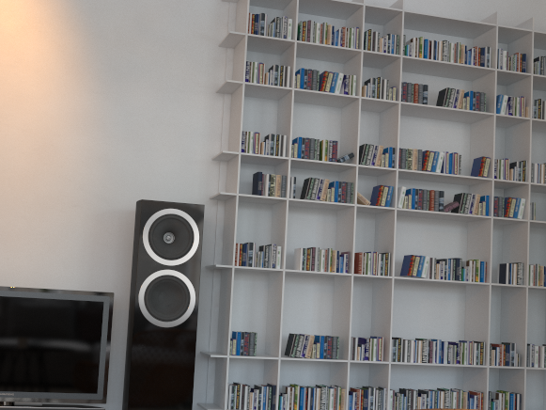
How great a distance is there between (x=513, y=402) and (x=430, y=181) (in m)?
1.16

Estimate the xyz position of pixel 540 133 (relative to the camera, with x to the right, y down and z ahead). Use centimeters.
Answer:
(143, -38, 451)

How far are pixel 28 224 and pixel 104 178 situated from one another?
0.40 m

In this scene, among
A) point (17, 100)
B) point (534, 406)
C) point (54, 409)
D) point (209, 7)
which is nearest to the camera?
point (54, 409)

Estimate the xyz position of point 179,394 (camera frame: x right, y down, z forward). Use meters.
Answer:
(-0.40, 0.80, 3.49)

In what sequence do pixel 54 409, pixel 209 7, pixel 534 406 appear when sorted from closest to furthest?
pixel 54 409 < pixel 209 7 < pixel 534 406

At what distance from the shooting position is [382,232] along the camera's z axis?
408cm

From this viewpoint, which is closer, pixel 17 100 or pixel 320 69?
pixel 17 100

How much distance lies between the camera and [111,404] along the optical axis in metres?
3.72

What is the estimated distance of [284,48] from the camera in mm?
4012

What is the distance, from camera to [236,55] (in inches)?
157

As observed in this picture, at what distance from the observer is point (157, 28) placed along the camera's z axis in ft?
13.0

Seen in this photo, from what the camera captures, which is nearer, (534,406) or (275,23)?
(275,23)

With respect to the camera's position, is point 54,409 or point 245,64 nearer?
point 54,409

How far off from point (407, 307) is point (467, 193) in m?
0.68

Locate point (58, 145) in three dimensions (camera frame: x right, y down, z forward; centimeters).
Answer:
(-98, -27, 377)

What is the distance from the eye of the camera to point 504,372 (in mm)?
4250

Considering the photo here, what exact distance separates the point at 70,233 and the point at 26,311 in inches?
17.2

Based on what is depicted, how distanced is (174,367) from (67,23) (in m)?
1.65

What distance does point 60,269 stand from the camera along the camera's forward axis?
12.2ft

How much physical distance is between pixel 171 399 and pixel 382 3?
226 cm

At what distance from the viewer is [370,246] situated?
4.16m

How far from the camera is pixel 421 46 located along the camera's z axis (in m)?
4.11
